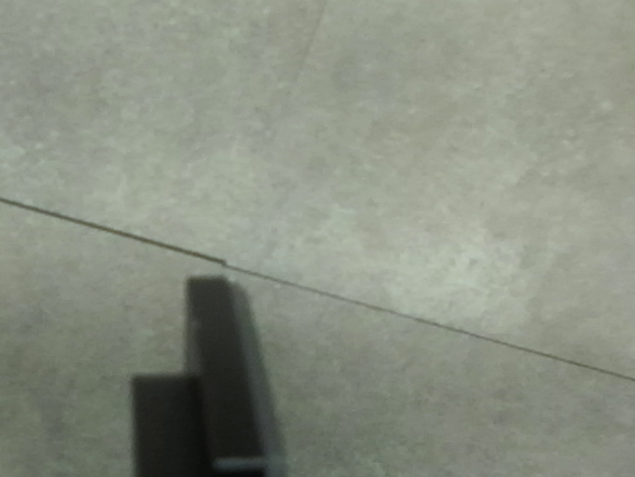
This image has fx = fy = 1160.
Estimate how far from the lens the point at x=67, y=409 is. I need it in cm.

I'd say 28.7 cm.

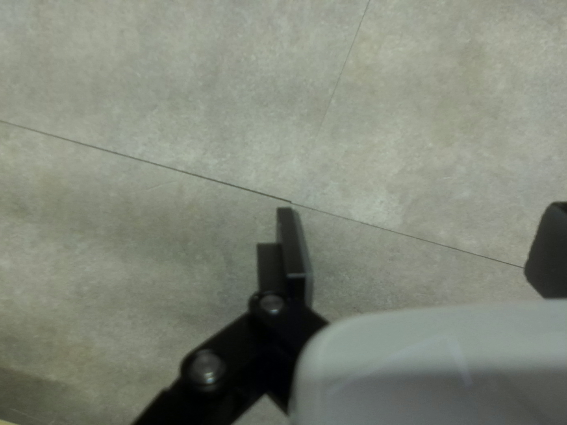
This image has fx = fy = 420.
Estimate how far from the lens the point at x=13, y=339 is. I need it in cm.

I'd say 30.6 cm.

